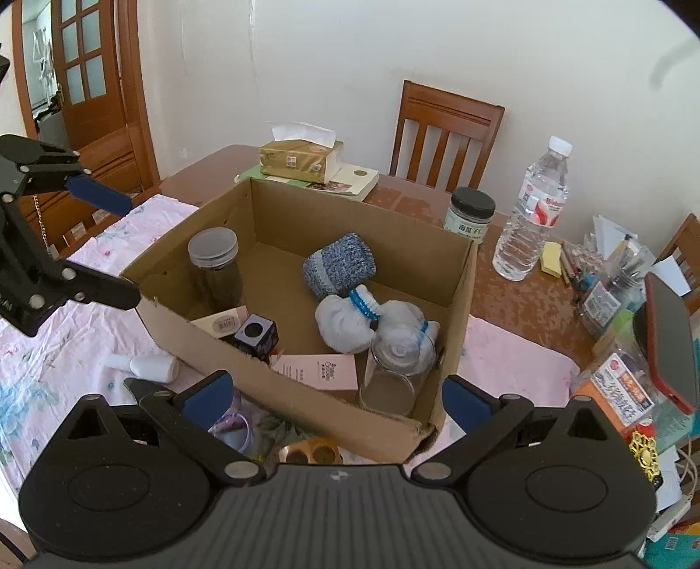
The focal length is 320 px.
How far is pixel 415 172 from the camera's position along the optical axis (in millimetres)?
1212

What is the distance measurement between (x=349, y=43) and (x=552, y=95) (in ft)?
2.632

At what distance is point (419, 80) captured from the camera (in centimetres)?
100.2

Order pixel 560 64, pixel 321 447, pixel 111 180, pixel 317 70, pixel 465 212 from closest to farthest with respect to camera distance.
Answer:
pixel 321 447 → pixel 465 212 → pixel 111 180 → pixel 560 64 → pixel 317 70

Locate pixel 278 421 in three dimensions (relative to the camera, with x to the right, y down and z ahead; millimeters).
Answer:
(-55, 111, 281)

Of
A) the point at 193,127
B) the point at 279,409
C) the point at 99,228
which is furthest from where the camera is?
the point at 193,127

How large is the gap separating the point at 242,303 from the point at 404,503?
13.91 inches

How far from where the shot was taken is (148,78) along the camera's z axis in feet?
4.668

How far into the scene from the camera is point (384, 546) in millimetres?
38

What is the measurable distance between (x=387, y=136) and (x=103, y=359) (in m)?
1.272

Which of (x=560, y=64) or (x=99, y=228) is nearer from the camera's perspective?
(x=99, y=228)

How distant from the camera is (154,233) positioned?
1.511 feet

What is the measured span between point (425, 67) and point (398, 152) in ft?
1.223

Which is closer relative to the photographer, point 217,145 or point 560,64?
point 560,64

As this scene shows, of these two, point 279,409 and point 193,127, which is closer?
point 279,409

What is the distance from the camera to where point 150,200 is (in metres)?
0.543

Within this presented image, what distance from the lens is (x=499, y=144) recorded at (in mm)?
1019

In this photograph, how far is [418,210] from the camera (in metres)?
0.560

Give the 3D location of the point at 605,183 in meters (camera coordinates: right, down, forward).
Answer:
(1.019, -0.446, 0.871)

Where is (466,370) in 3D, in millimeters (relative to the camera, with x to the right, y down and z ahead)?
(139, 77, 330)

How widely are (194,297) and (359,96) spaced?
1.175 m

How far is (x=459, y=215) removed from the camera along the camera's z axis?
1.488 feet

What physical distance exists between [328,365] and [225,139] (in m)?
1.729
